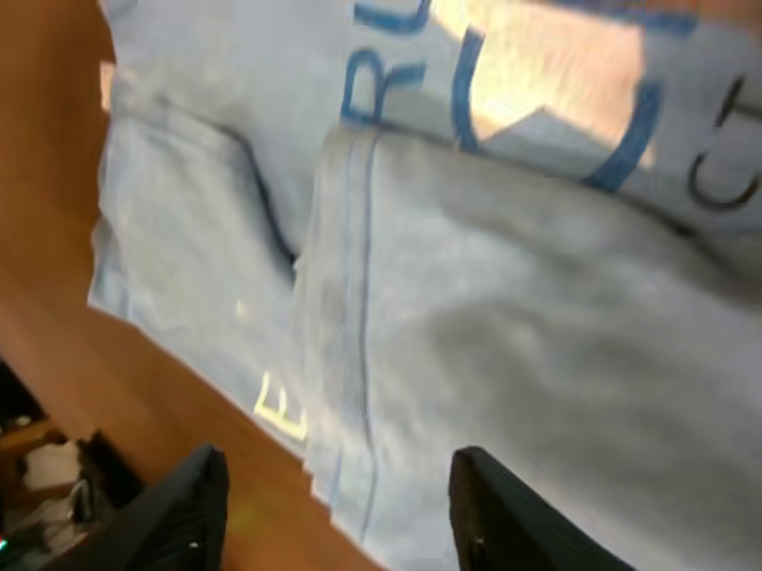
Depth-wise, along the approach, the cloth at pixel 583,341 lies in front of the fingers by 0.046 m.
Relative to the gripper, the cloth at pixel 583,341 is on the right.
